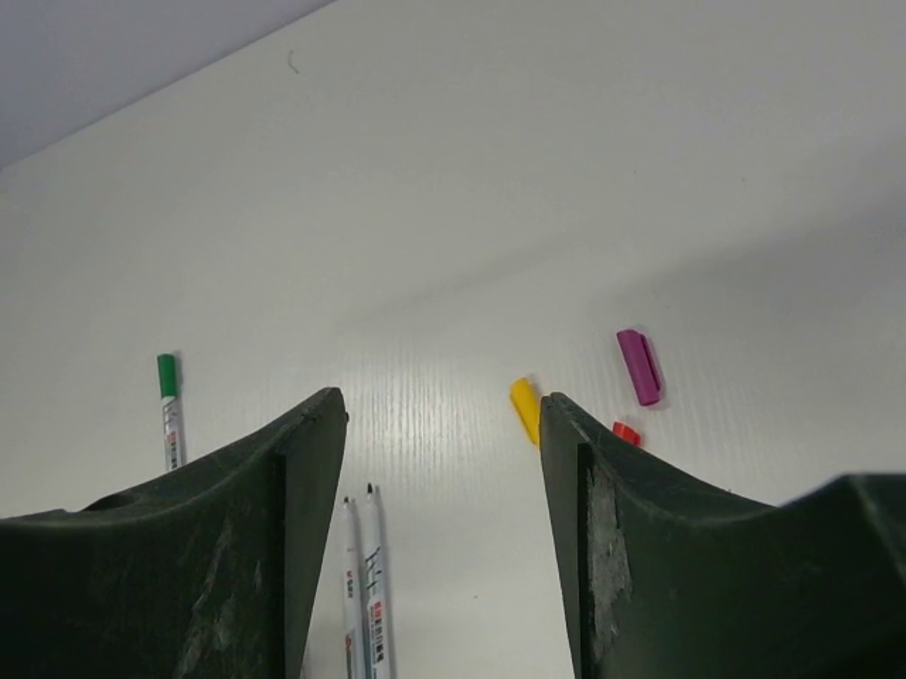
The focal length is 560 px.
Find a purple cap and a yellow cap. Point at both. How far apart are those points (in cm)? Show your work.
Purple cap: pixel (633, 343), depth ≈ 29.8 cm
Yellow cap: pixel (524, 396), depth ≈ 31.6 cm
Offset in the image plane ≈ 6.4 cm
Depth offset = 31.6 − 29.8 = 1.8 cm
Straight-line distance = √(offset in the image plane² + depth offset²) = √(6.4² + 1.8²) = 6.6 cm
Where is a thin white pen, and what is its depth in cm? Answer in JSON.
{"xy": [375, 572], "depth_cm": 31.9}
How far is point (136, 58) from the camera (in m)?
0.576
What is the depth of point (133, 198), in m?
0.563
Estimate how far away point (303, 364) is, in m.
0.399
